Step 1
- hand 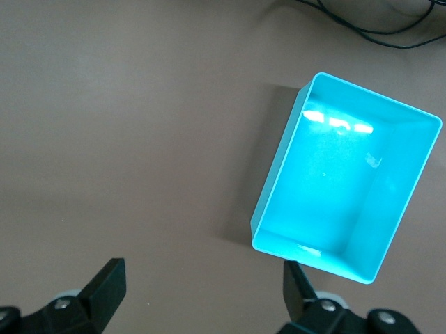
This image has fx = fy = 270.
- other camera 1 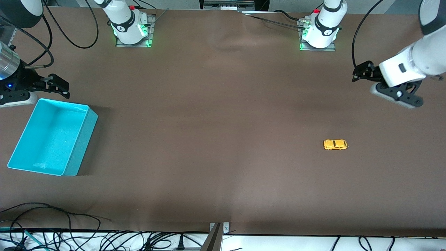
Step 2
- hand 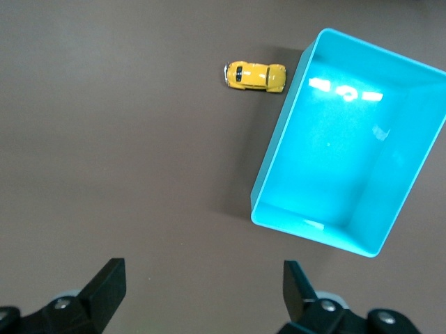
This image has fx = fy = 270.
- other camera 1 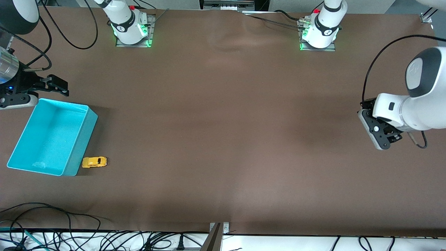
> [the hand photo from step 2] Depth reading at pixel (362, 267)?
Around 58.8 cm
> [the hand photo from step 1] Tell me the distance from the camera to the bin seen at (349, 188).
Around 56.7 cm
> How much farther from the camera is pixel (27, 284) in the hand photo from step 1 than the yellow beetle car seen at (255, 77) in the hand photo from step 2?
9.5 cm
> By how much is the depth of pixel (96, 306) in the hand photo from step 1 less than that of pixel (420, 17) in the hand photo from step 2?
36.4 cm
